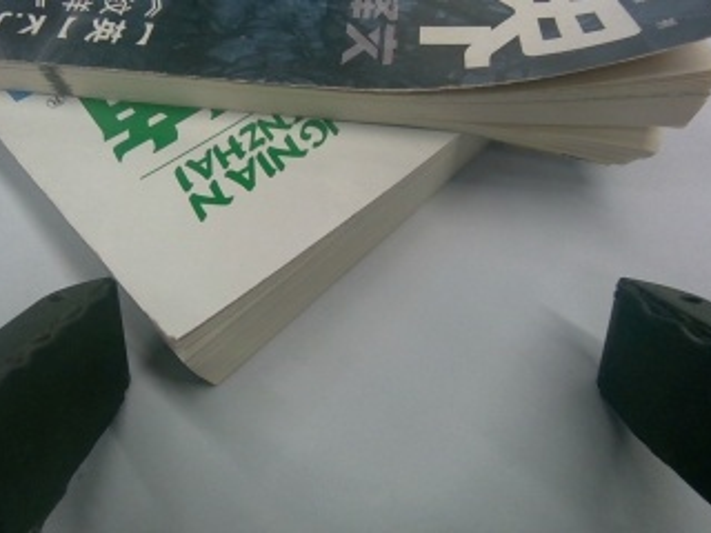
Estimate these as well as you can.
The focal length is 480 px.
Query: How far is the spot at (329, 385) from me, looking through this camera? Tell me briefly.
Result: Around 9.5 centimeters.
Query: What depth would a depth sensor at the camera report for the spot at (47, 496)? Tell me briefly.
Result: 6.0 centimeters from the camera.
Query: how far away is the spot at (32, 25) from the camera in this shot
Answer in a sentence.
Result: The depth is 9.9 centimeters.
Query: In this picture, how far from the camera is the white book located at (216, 234)? Answer in a sentence.
Result: It's about 8.5 centimeters away.
Query: What depth does the camera see the spot at (156, 165) at? Tell me briefly.
Result: 9.2 centimeters or so.
Query: Distance to the spot at (67, 96) exceeds distance to the spot at (696, 418) by how much? Tell me briefly.
Result: 3.0 centimeters behind.
